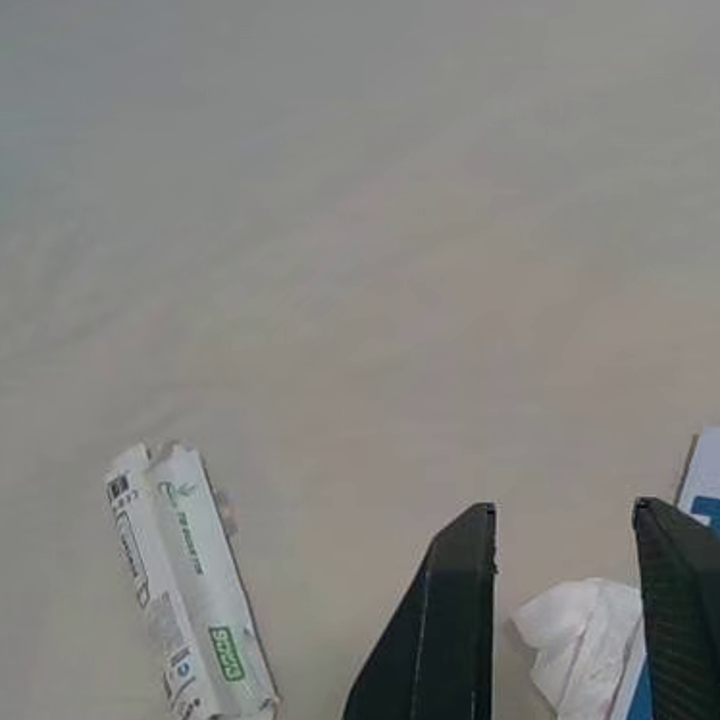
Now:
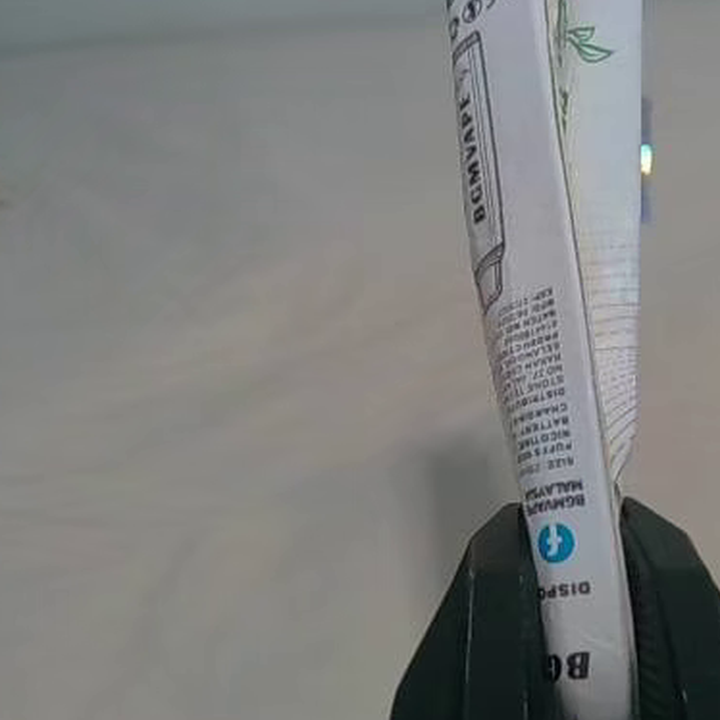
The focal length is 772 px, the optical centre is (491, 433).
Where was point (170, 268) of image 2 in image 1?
out of view
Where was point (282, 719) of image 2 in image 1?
out of view
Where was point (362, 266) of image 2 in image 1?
[74, 252]
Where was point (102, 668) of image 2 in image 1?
out of view
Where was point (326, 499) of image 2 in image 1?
[31, 516]
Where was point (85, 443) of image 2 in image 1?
out of view
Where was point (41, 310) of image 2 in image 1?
out of view
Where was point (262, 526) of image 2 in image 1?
out of view
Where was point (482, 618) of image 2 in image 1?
on the gripper
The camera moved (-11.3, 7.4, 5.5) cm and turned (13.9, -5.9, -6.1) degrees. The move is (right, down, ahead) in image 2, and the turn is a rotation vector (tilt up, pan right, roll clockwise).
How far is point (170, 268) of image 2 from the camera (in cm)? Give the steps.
In image 1: out of view, so can't triangulate
Estimated depth ≈ 43.7 cm
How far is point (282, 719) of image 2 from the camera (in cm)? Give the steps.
In image 1: out of view, so can't triangulate
Estimated depth ≈ 21.8 cm
